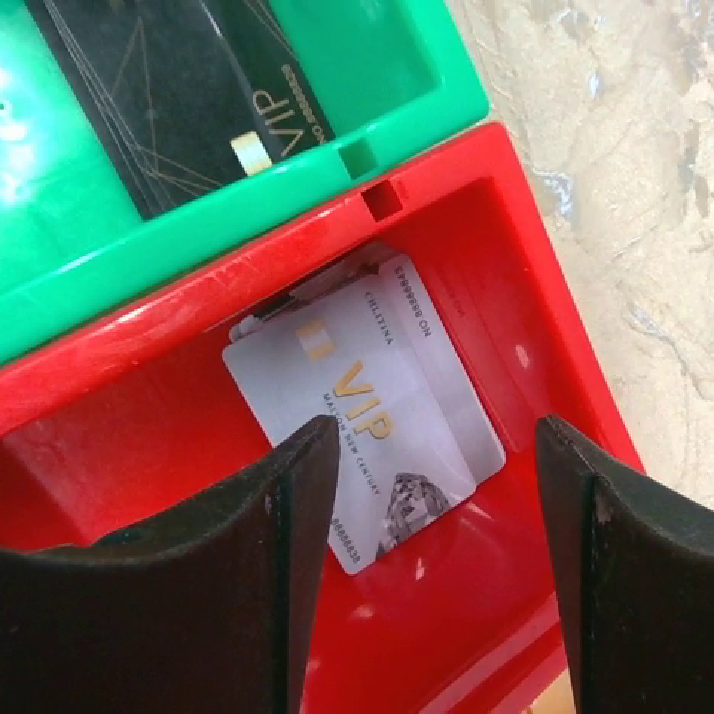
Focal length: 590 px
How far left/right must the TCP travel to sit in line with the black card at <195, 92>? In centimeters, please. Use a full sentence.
Centering the tool tip on the black card at <195, 92> calls for a sideways translation of 6.9 cm to the left.
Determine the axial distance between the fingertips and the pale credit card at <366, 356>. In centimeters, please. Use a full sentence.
Along the tool axis, the pale credit card at <366, 356> sits beyond the tool tip by 3.7 cm.
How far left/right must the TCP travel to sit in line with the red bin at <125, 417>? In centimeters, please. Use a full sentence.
The side offset from the fingertips to the red bin at <125, 417> works out to 9.2 cm to the left.
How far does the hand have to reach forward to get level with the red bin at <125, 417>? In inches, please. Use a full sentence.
The gripper's remaining advance to be level with the red bin at <125, 417> is 0.6 in.
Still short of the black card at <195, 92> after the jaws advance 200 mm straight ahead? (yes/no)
No
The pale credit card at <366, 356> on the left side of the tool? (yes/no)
Yes
